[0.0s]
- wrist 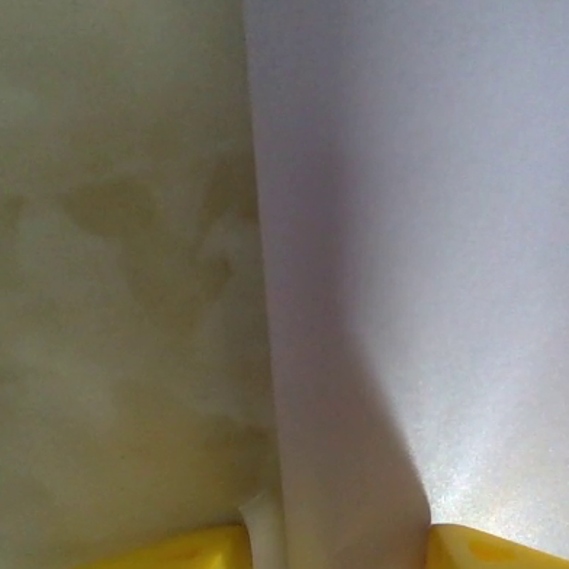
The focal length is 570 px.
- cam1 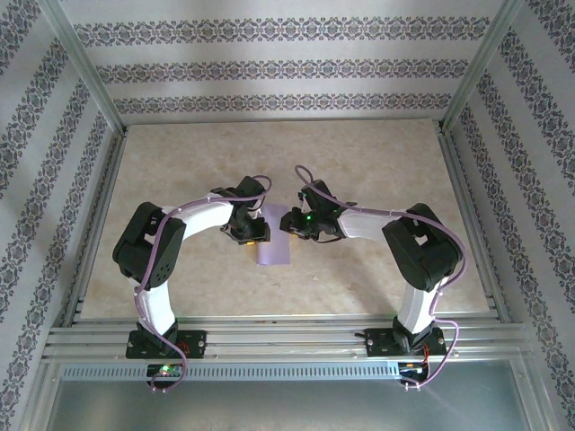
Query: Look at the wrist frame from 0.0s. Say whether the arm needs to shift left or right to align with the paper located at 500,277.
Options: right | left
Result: right
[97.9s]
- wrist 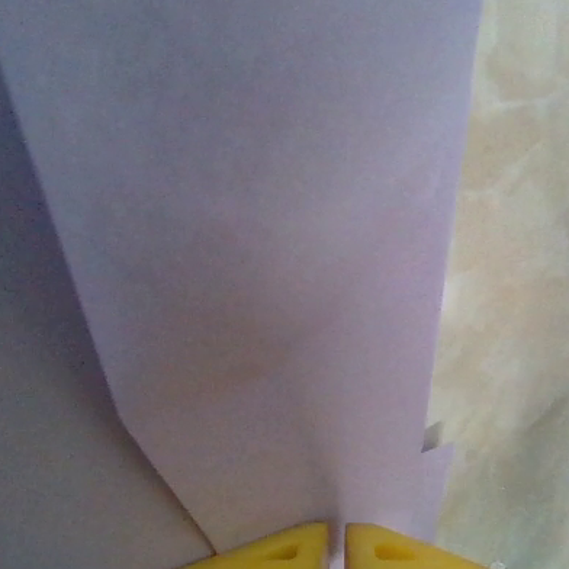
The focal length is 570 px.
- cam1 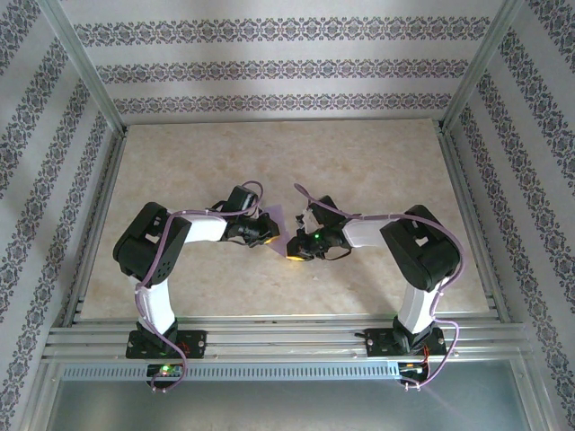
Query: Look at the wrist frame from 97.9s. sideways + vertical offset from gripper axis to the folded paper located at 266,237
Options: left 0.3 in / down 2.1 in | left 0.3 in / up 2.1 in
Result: left 0.3 in / up 2.1 in
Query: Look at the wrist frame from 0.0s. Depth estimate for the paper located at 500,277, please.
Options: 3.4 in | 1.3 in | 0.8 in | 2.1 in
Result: 3.4 in
